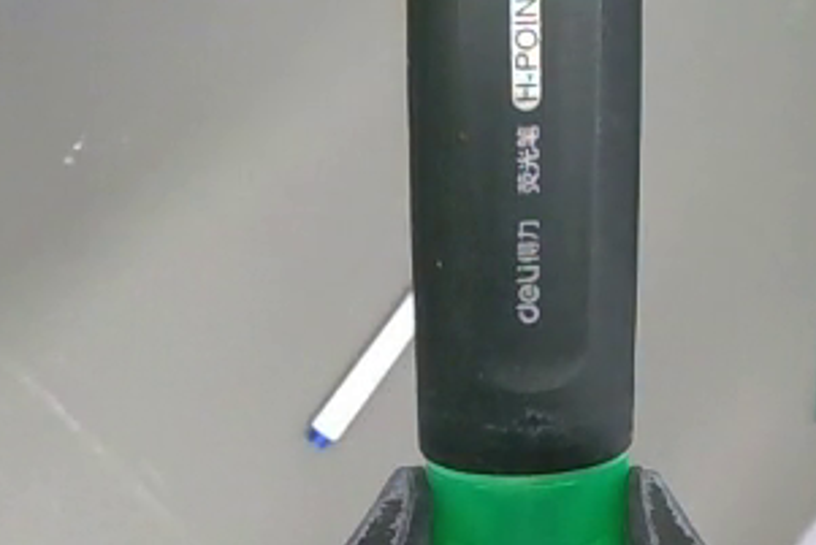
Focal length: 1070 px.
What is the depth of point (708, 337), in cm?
48.8
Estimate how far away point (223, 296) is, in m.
0.369
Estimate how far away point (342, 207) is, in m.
0.390
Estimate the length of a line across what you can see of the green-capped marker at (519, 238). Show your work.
Physical span: about 2.6 cm
Edges: (413, 238), (635, 238)
Span in pixels = 635 - 413 = 222 px
